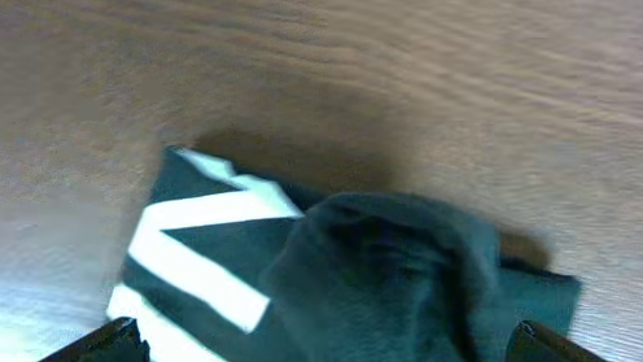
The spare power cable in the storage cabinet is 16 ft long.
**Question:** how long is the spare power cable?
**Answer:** 16 ft

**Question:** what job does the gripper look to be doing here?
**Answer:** Handling or folding cloth

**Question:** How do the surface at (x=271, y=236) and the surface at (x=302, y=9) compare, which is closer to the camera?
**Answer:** The surface at (x=271, y=236)

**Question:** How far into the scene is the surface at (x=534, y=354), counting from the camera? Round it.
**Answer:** 8 cm

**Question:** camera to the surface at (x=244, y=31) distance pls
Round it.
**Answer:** 21 cm

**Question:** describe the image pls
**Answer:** A dark piece of fabric with white stripes lies partly bunched on a brown wood-grain surface, with dark gripper tips at the bottom edge.

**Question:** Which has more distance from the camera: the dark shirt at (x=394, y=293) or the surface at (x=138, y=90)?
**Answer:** The surface at (x=138, y=90)

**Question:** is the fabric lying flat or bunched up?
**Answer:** It's partly bunched up, with a raised fold in the middle.

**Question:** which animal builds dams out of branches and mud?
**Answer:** The beaver

